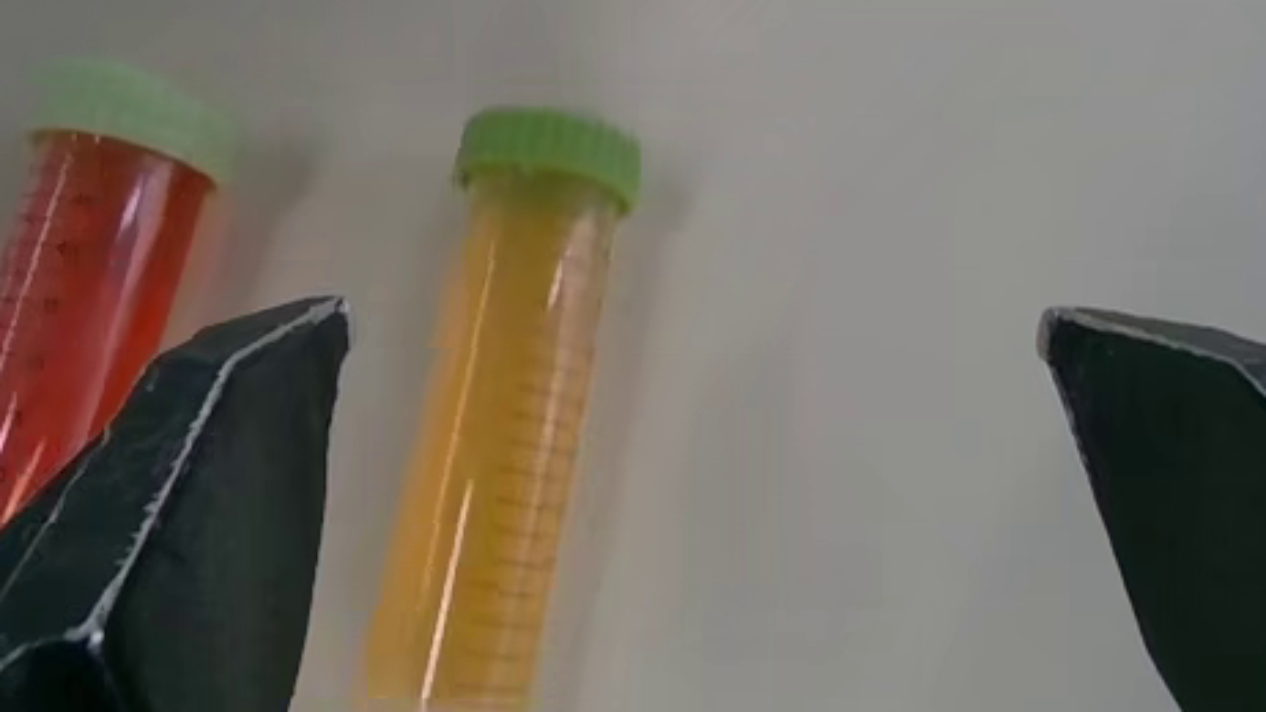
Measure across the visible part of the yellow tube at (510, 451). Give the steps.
True size ≈ 2.8 cm
Edges: (420, 432), (576, 465)
Apparent size = √((576 − 420)² + (465 − 432)²) = 159 px
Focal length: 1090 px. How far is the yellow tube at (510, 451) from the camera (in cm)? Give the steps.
Distance = focal length × true size ÷ apparent size = 1090 × 2.8 ÷ 159 = 19.2 cm
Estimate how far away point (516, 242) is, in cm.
19.3
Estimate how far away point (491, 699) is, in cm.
17.8
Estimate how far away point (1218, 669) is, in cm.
7.5
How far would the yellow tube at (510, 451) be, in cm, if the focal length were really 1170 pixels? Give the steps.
Distance = focal length × true size ÷ apparent size = 1170 × 2.8 ÷ 159 = 20.6 cm
